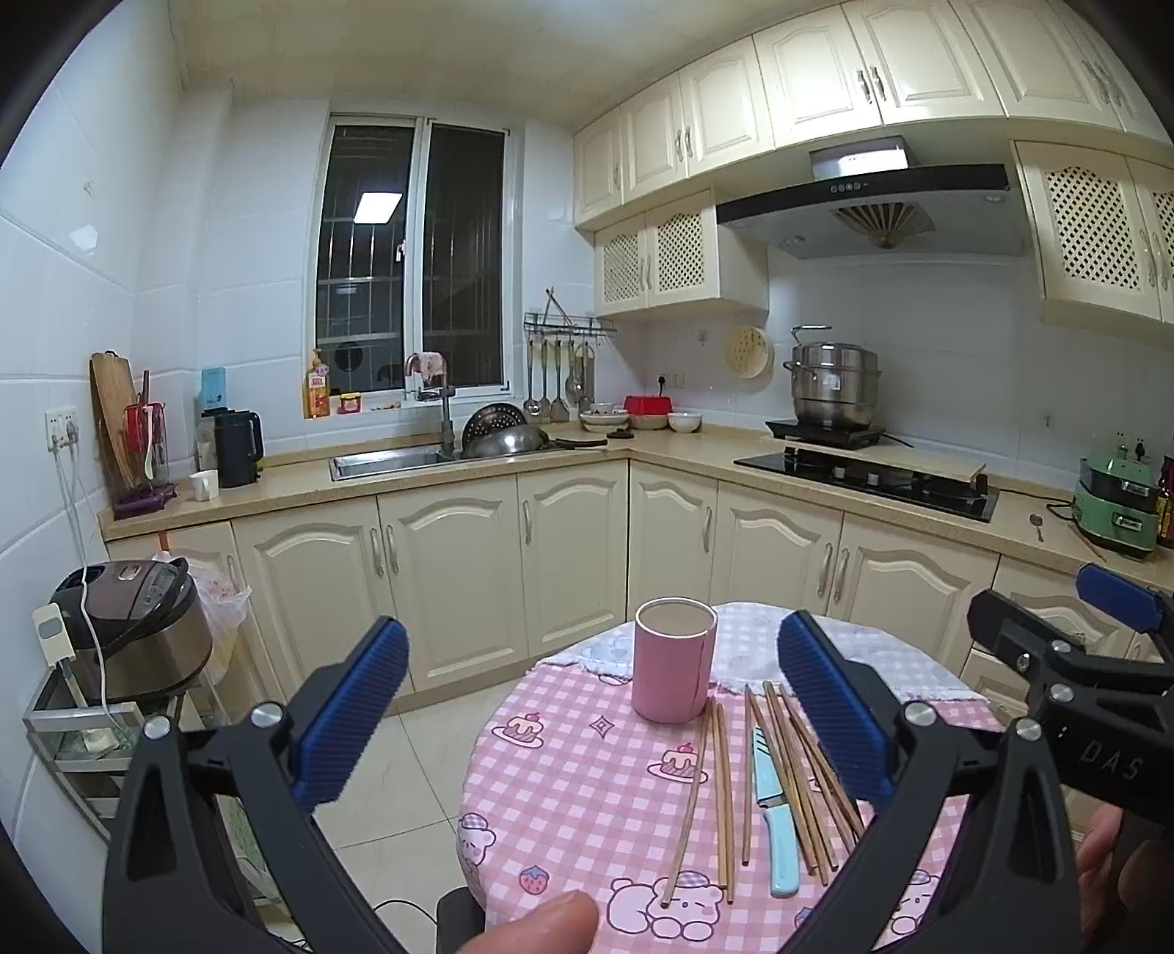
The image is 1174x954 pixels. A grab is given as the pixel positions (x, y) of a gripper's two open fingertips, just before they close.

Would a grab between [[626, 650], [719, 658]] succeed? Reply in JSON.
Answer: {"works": true}

